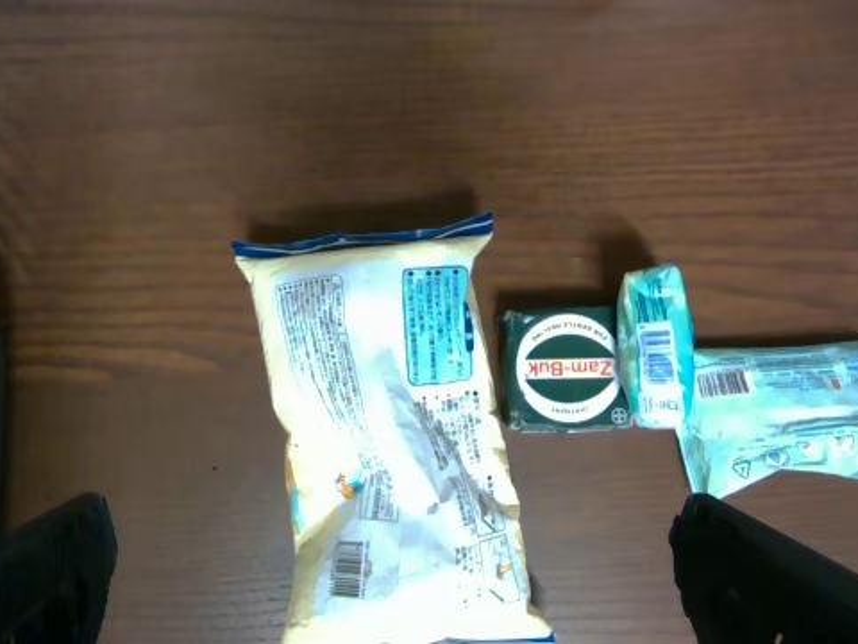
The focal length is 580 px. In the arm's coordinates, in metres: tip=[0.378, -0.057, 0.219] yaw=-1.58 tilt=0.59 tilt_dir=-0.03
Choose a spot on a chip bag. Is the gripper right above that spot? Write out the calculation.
Chip bag: at (394, 446)
Spot straight below the gripper: (379, 445)
Gap right in the picture ≈ 0.007 m
Gap up in the picture ≈ 0.000 m
Picture right, in the arm's axes = (cos(yaw), sin(yaw)) = (cos(-1.58), sin(-1.58)) = (-0.009, -1.000)
Picture up, in the arm's axes = (-sin(yaw), cos(yaw)) = (1.000, -0.009)
Move = gap right · picture right + gap up · picture up = 0.007 · (-0.009, -1.000) + 0.000 · (1.000, -0.009) = (0.000, -0.007) m
Target = tip + move = (0.378, -0.057) + (0.000, -0.007) = (0.378, -0.064) m
Distance to move = √(0.000² + (-0.007)²) = 0.007 m
Lined up (within 0.02 m)? 0.007 < 0.02, so yes
